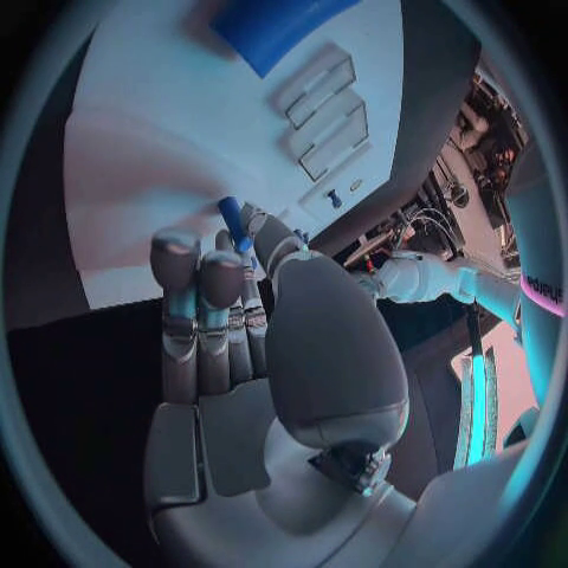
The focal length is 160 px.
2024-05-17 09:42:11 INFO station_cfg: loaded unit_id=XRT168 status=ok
Which of these is closer to the viewer: the small blue peg at 232,221 or pixel 329,208?
I'd say the small blue peg at 232,221.
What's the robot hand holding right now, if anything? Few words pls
A small blue cylinder, at the fingertips
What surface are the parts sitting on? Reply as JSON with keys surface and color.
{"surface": "table", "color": "white"}
Give the depth of pixel 321,197 relative to the camera. Give it in metres.
Depth: 0.203 m.
how far apart pixel 154,224 and the small blue peg at 232,221
Give it in metres.
Looks like 0.065 m.
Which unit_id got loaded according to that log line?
The loaded unit_id is XRT168.
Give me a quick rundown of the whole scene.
A grey robotic hand with padded fingers is reaching over a white tabletop, with a small blue cylinder at its fingertips. On the table there are two clear rectangular holders, a larger blue object at the far edge and a couple of tiny parts. Off to the right are another part of the robot, a glowing cyan light strip and a cluttered background with cables.
